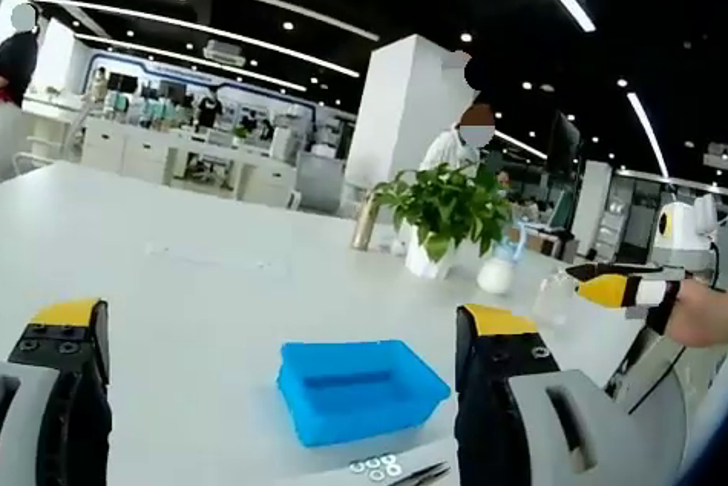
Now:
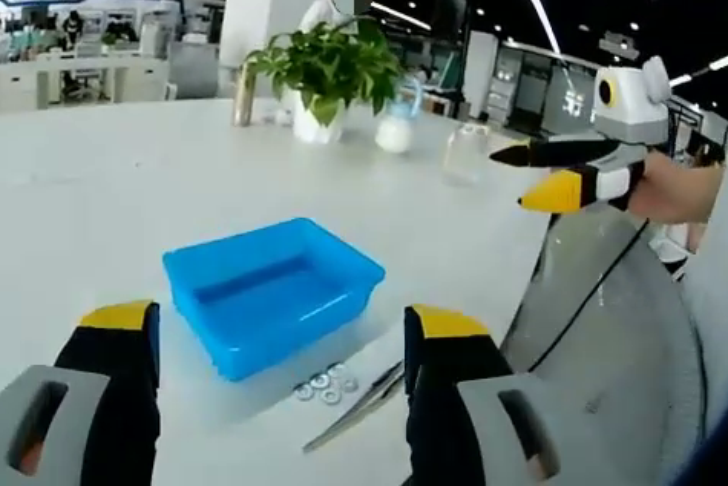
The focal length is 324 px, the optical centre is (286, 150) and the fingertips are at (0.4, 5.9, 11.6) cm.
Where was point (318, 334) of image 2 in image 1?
[383, 430]
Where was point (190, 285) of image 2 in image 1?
[301, 373]
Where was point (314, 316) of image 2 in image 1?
[385, 414]
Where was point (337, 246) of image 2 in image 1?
[418, 365]
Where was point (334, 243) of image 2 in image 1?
[417, 363]
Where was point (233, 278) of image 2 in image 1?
[335, 375]
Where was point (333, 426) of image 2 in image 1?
out of view
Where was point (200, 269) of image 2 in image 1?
[311, 362]
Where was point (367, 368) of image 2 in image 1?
[412, 462]
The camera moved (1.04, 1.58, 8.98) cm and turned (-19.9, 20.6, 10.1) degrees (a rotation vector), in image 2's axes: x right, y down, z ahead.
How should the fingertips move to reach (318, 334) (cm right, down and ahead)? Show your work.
In image 1: (383, 430)
Lens distortion: too large to triangulate
Depth by eye ≈ 24.6 cm
Right of the camera ≈ 2.7 cm
Down from the camera ≈ 15.9 cm
From the fingertips = (right, down, depth) − fingertips = (2.7, 15.9, 24.6) − (0.4, 5.9, 11.6) = (2.3, 10.0, 13.0) cm
Would the fingertips close on that exact spot? no
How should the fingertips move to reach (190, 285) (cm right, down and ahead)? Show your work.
In image 1: (301, 373)
Lens distortion: too large to triangulate
Depth by eye ≈ 27.9 cm
Right of the camera ≈ -9.1 cm
Down from the camera ≈ 12.8 cm
From the fingertips = (right, down, depth) − fingertips = (-9.1, 12.8, 27.9) − (0.4, 5.9, 11.6) = (-9.5, 6.9, 16.3) cm
Would the fingertips close on that exact spot? no
